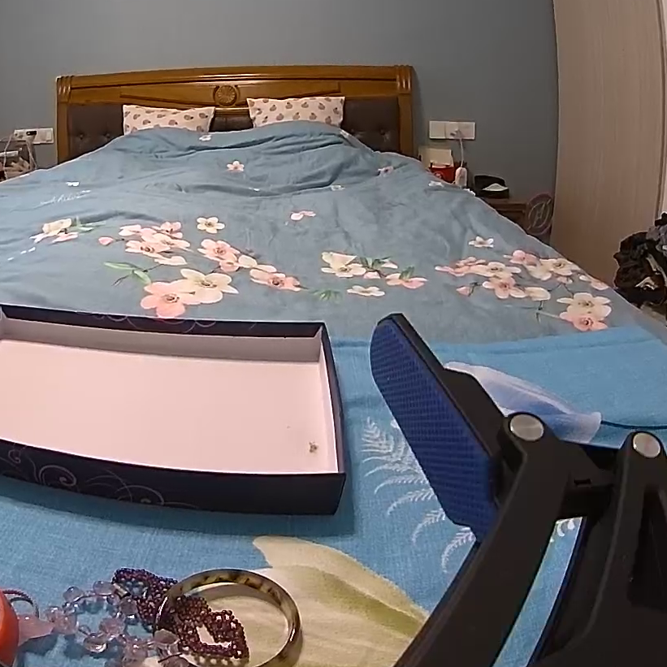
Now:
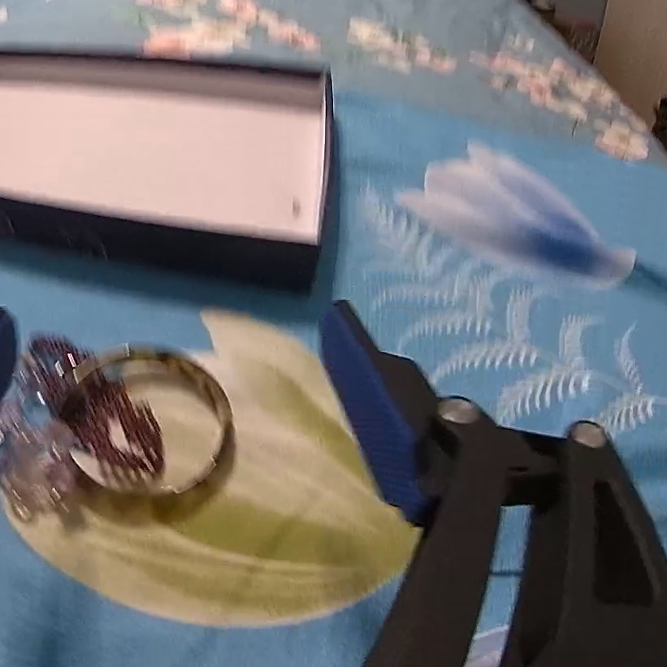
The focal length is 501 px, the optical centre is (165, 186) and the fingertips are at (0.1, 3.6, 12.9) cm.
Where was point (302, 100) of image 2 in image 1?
[302, 354]
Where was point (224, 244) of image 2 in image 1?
[261, 485]
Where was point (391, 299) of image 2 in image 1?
[401, 505]
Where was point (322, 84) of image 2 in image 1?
[318, 337]
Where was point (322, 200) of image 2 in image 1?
[335, 438]
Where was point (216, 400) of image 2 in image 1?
[281, 600]
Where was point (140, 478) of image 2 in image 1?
[230, 663]
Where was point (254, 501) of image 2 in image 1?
[324, 663]
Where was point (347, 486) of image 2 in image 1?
[393, 639]
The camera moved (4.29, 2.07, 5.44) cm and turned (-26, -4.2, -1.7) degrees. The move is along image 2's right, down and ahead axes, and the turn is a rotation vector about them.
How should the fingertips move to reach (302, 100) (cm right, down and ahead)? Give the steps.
Match in image 1: (302, 354)
Lens distortion: too large to triangulate
Depth ~ 34.4 cm
Right of the camera ~ 9.8 cm
Down from the camera ~ -6.2 cm
Offset = (right, down, depth) - fingertips = (9.8, -6.2, 34.4) - (0.1, 3.6, 12.9) = (9.7, -9.8, 21.5) cm
Would the fingertips close on that exact spot? no
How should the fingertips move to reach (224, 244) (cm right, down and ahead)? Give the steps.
Match in image 1: (261, 485)
Lens distortion: too large to triangulate
Depth ~ 20.6 cm
Right of the camera = (x - centre x) * depth / focal length = (224 - 165) * 20.6 / 501 = 2.4 cm
Down from the camera = (y - centre y) * depth / focal length = (244 - 186) * 20.6 / 501 = 2.4 cm
Offset = (right, down, depth) - fingertips = (2.4, 2.4, 20.6) - (0.1, 3.6, 12.9) = (2.3, -1.2, 7.7) cm
Would the fingertips close on that exact spot? no
